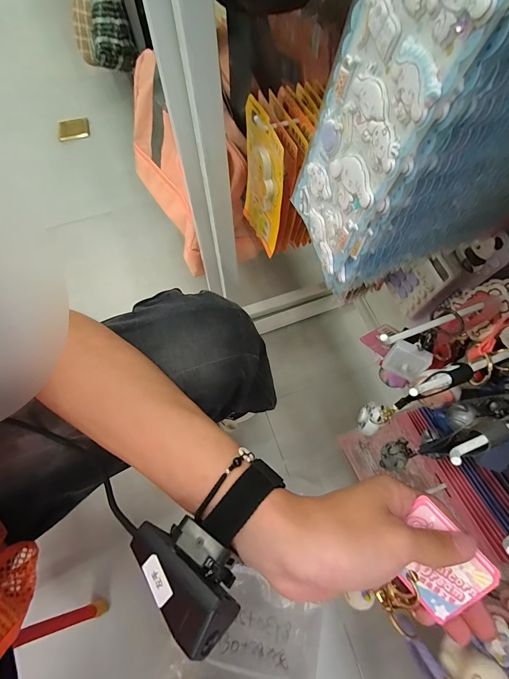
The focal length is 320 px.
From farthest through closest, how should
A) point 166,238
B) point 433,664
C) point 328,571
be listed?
point 166,238
point 433,664
point 328,571

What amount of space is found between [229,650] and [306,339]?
68.2cm

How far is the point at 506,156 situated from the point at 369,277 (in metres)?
0.10

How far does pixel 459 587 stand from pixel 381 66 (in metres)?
0.32

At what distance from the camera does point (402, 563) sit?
188 mm

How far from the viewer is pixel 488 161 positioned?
0.18m

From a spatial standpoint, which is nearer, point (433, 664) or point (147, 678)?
point (433, 664)

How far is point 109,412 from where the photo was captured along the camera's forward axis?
242mm

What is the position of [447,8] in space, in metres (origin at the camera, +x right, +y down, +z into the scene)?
(0.073, -0.126, 0.124)

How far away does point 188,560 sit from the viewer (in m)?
0.18

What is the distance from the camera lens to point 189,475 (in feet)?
0.71

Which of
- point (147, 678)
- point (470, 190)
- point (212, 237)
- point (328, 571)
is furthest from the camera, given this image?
point (147, 678)

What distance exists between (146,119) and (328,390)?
0.77 m

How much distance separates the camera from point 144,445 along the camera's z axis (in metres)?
0.23

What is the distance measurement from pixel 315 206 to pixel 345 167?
5.0cm

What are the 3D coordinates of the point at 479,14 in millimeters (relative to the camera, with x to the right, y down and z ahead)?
(78, -112, 113)

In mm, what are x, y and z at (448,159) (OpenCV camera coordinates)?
(100, -92, 167)

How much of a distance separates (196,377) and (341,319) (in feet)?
2.25

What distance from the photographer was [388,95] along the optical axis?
0.535ft

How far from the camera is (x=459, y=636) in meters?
0.21

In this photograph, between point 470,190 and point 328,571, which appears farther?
point 470,190

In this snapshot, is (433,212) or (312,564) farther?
(433,212)

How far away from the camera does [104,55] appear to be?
92.8 centimetres
